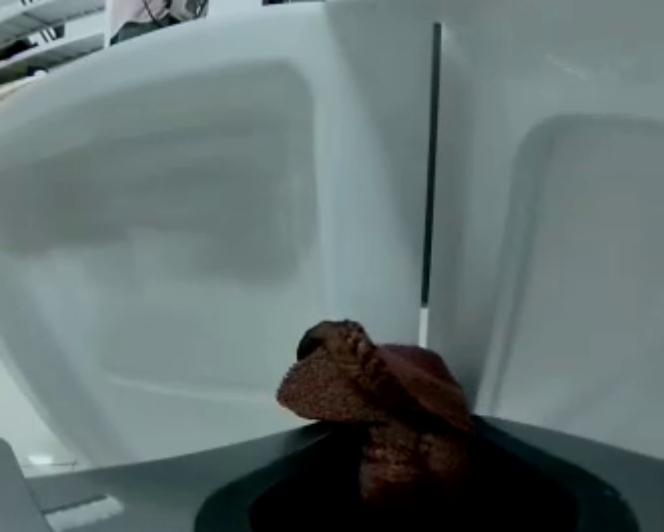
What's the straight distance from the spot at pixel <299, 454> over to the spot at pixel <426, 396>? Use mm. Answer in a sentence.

My estimate is 39 mm.

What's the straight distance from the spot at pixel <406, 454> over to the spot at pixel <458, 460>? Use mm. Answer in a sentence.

That's roughly 16 mm.

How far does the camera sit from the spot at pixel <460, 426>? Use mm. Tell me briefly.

Around 76 mm.

